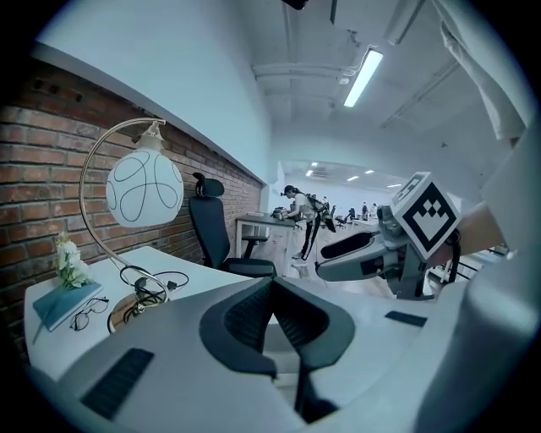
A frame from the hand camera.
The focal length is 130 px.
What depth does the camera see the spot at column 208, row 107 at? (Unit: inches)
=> Roughly 26.1 in
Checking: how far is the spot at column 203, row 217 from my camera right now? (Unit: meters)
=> Roughly 0.723 m
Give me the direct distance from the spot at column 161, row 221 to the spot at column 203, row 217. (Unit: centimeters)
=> Roughly 61.4 cm
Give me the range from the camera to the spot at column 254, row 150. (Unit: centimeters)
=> Roughly 175.5 cm
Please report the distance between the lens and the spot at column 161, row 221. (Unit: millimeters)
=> Roughly 158 mm
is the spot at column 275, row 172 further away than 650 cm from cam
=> No
